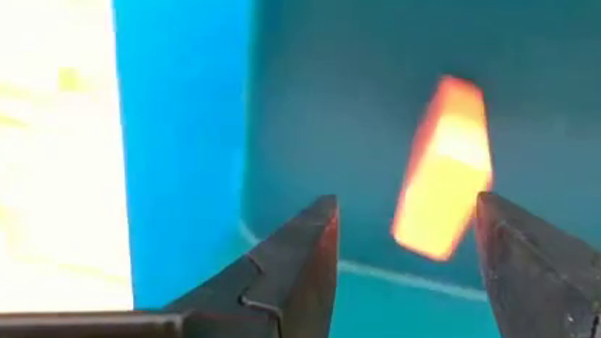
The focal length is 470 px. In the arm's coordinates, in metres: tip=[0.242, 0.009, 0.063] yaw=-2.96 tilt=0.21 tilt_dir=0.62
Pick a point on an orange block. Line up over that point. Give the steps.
Orange block: at (443, 167)
Spot straight below the gripper: (418, 190)
Gap right in the image ≈ 0.005 m
Gap up in the image ≈ 0.007 m
Image right, in the arm's axes = (cos(yaw), sin(yaw)) = (cos(-2.96), sin(-2.96)) = (-0.984, -0.181)
Image up, in the arm's axes = (-sin(yaw), cos(yaw)) = (0.181, -0.984)
Move = gap right · image right + gap up · image up = 0.005 · (-0.984, -0.181) + 0.007 · (0.181, -0.984) = (-0.004, -0.008) m
Goal = tip + move = (0.242, 0.009) + (-0.004, -0.008) = (0.238, 0.001) m
Length of the move = √((-0.004)² + (-0.008)²) = 0.009 m
Lined up before the move (within 0.02 m)? 0.009 < 0.02, so yes
